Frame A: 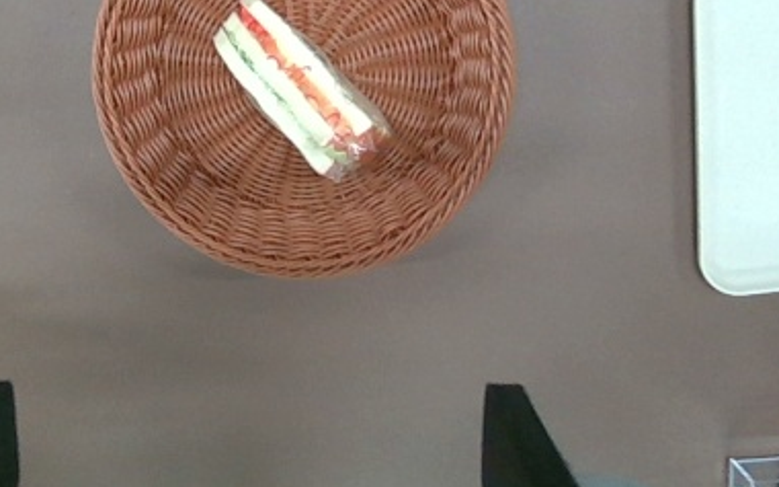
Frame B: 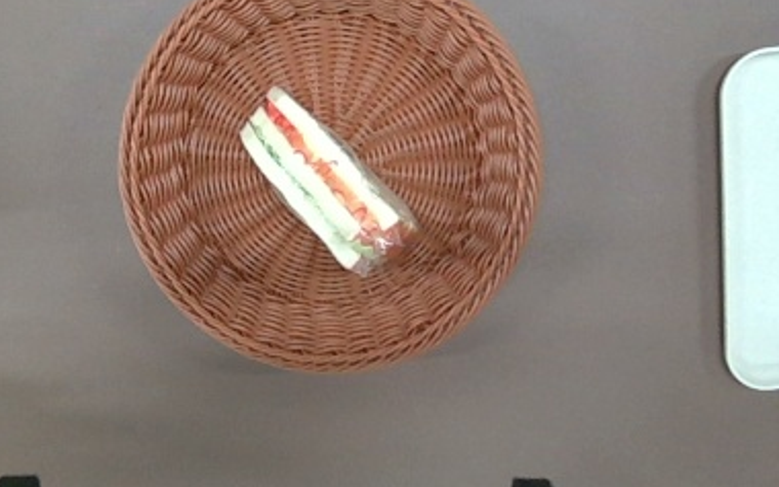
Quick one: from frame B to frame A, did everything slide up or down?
up
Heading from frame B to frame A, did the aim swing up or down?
down
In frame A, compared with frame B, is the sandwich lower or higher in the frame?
higher
